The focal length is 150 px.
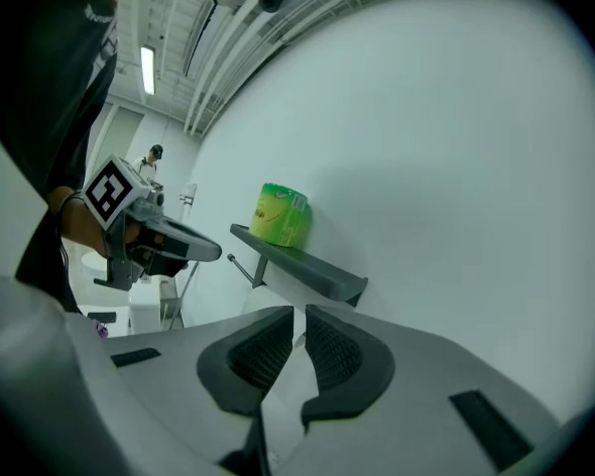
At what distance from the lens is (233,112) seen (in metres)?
1.165

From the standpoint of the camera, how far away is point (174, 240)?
155 mm

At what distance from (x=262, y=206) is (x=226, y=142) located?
3.491 feet

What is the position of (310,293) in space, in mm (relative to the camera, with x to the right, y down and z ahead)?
(23, 104, 274)

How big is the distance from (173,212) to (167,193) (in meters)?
0.456

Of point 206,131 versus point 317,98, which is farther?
point 206,131

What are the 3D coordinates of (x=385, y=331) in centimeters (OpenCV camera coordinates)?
(4.4, 4.7, 6.3)

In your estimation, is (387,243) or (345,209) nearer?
(387,243)

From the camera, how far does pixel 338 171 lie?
0.271m

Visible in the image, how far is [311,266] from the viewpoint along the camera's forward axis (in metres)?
0.179

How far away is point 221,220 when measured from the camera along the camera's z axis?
659mm

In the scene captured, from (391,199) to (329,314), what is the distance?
19.2 cm

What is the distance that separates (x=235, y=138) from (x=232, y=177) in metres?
0.371

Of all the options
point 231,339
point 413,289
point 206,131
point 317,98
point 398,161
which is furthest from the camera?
point 206,131

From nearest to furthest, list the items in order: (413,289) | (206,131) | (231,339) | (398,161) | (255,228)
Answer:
(231,339)
(413,289)
(398,161)
(255,228)
(206,131)

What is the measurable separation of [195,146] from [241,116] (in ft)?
10.275

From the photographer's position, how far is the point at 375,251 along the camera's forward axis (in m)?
0.208

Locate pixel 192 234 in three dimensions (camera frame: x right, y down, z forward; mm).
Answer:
(-165, -4, 212)

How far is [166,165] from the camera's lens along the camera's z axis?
2565mm

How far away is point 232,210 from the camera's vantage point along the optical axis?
22.99 inches

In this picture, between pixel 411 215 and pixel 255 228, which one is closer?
pixel 411 215

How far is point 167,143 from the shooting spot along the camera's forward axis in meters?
2.441

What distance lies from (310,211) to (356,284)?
0.578 ft
